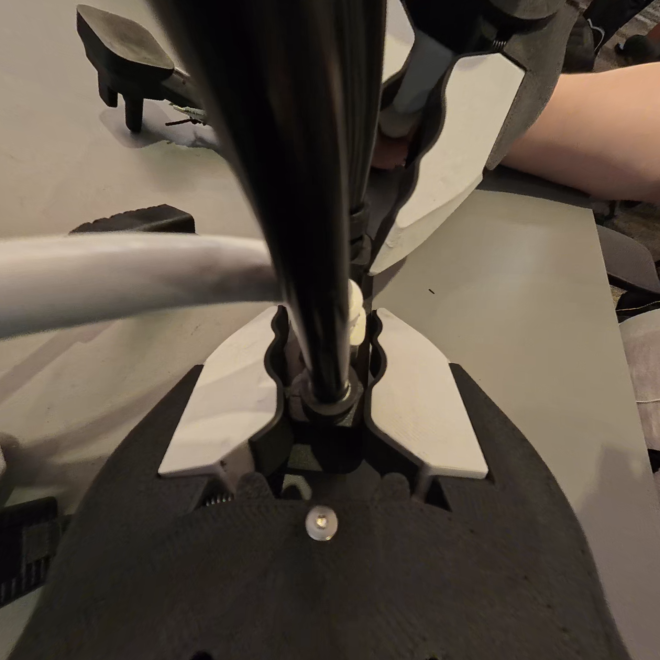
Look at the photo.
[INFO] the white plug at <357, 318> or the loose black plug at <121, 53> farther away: loose black plug
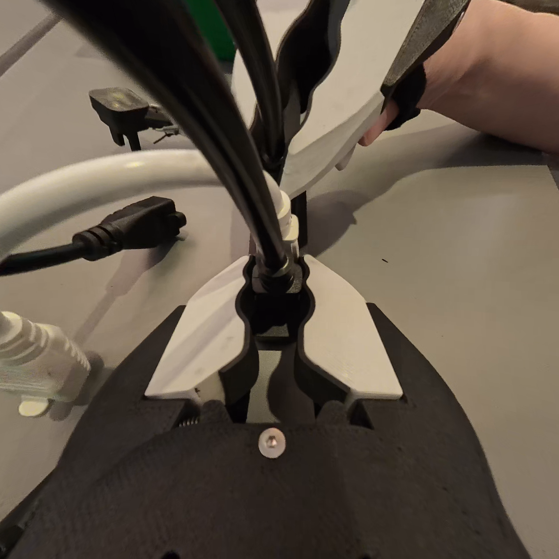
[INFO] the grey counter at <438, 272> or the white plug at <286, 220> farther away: grey counter
